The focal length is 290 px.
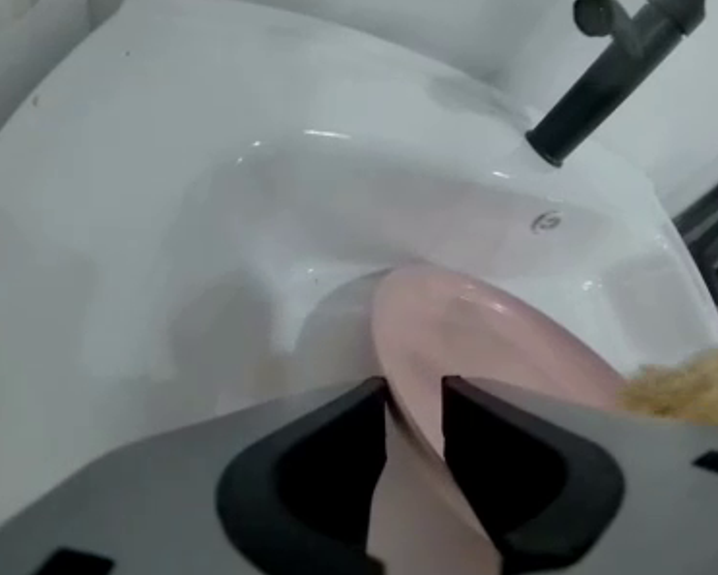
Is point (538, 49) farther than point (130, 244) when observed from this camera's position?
Yes

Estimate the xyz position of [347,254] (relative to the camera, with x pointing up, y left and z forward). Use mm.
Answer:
(24, 9, 217)

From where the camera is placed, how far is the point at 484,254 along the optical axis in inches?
9.61

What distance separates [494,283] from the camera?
0.281 metres

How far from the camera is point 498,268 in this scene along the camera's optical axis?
266 millimetres

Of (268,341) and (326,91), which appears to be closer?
(326,91)

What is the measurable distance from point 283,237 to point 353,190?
5.5cm

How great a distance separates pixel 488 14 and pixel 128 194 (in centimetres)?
27.9

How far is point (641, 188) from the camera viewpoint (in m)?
0.295

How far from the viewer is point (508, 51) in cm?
18.9

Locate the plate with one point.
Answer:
(500,332)

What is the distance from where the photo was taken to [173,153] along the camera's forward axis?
0.105 metres

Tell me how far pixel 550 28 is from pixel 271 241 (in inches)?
11.87

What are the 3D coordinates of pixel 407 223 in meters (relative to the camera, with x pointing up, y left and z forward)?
(0.045, -0.034, 0.202)

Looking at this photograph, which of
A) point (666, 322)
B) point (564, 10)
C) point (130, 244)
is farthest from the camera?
point (666, 322)

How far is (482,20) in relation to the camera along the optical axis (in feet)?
0.548

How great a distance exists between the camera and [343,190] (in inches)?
6.68

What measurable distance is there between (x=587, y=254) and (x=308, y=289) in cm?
30.6
